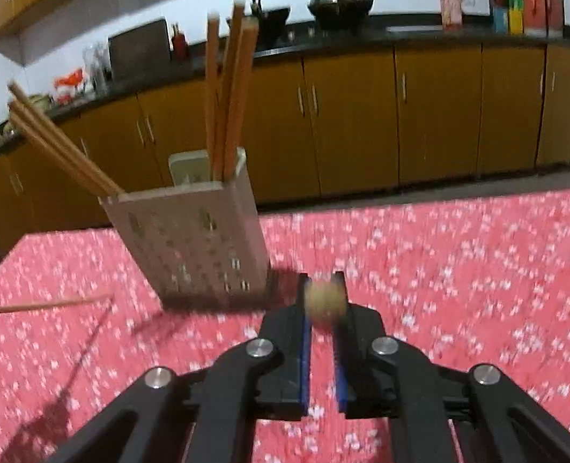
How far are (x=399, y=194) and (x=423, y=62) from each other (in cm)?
66.0

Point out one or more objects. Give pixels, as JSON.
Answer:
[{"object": "chopstick", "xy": [324, 305]}]

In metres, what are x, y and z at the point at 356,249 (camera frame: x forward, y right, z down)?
(0.368, 0.081, 0.021)

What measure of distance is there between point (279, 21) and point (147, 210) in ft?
4.625

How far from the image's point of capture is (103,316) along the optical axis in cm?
34.4

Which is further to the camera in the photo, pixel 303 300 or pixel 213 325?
pixel 213 325

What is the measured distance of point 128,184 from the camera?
157.9 cm

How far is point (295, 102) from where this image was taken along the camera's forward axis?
1302mm

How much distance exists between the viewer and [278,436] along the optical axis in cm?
21.3

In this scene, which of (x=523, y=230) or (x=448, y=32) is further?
(x=448, y=32)

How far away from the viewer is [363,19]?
1.285 metres

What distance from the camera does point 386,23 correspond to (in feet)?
4.931

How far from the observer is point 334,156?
4.742 feet

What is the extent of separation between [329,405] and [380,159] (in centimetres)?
136.2

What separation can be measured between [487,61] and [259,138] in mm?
1088

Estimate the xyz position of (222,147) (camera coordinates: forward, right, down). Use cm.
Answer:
(21.5, -4.3, -5.6)

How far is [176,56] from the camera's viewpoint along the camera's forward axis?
1639 millimetres

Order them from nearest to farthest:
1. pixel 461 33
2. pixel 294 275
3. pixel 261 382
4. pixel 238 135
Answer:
pixel 261 382, pixel 238 135, pixel 294 275, pixel 461 33
